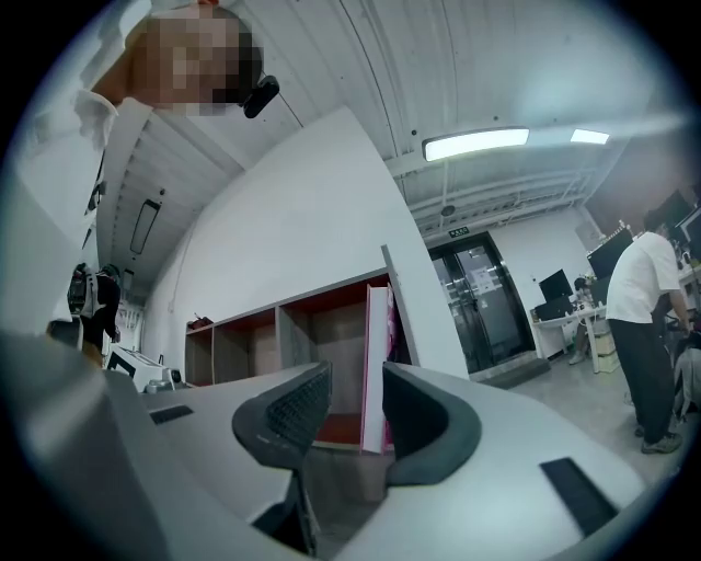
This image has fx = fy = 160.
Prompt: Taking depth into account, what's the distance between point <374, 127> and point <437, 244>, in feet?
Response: A straight line from point <374, 127> to point <437, 244> would be 7.7 feet long.

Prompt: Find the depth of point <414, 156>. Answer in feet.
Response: The distance from the camera to point <414, 156> comes out to 4.9 feet.

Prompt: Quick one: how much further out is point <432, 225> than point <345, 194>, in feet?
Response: Measured from the camera, point <432, 225> sits behind point <345, 194> by 6.7 feet.

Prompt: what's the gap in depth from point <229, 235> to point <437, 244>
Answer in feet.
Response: The depth of point <437, 244> minus the depth of point <229, 235> comes out to 6.7 feet.

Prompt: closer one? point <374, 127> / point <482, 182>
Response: When point <374, 127> and point <482, 182> are compared by distance to the camera, the closer is point <374, 127>.

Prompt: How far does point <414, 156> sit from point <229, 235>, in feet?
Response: A straight line from point <229, 235> to point <414, 156> would be 6.2 feet long.

